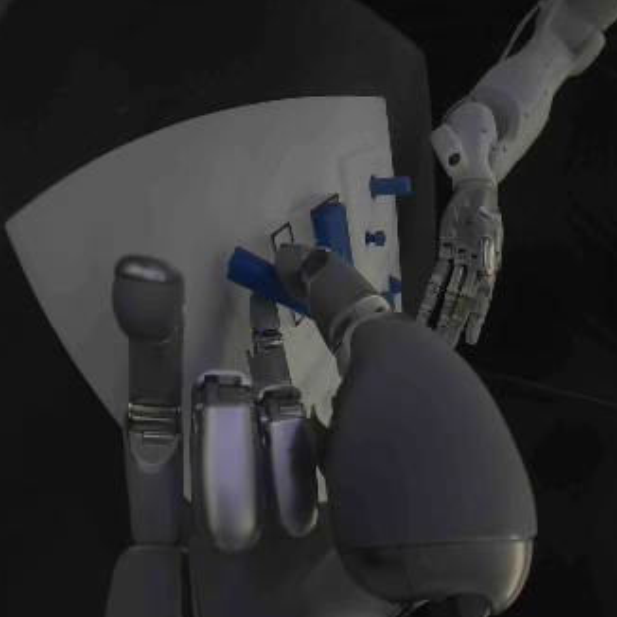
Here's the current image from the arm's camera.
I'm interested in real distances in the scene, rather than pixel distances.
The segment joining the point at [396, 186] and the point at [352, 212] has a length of 5.7 cm.
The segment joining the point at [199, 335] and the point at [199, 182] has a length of 6.7 cm.
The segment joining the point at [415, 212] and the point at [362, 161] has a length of 25.4 cm.
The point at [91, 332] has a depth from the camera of 8.7 cm.
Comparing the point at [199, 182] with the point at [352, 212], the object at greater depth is the point at [352, 212].
